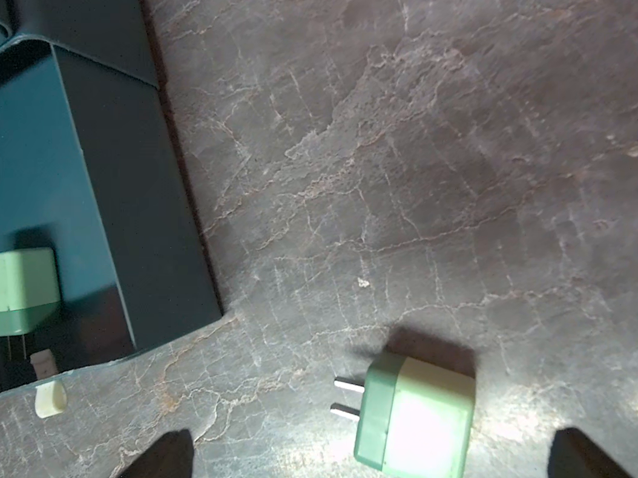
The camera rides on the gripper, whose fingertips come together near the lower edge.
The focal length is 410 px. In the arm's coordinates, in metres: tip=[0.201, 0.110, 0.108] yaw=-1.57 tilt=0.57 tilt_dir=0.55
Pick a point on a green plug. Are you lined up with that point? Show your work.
Green plug: at (417, 403)
Spot straight below the gripper: (435, 345)
Offset right in the picture ≈ -0.003 m
Offset up in the picture ≈ -0.016 m
Picture right, in the arm's axes = (cos(yaw), sin(yaw)) = (cos(-1.57), sin(-1.57)) = (0.001, -1.000)
Picture up, in the arm's axes = (-sin(yaw), cos(yaw)) = (1.000, 0.001)
Move = offset right · picture right + offset up · picture up = -0.003 · (0.001, -1.000) + (-0.016) · (1.000, 0.001) = (-0.016, 0.003) m
Target = tip + move = (0.201, 0.110) + (-0.016, 0.003) = (0.185, 0.113) m
Distance to move = √((-0.016)² + 0.003²) = 0.016 m
Lined up (within 0.02 m)? 0.016 < 0.02, so yes
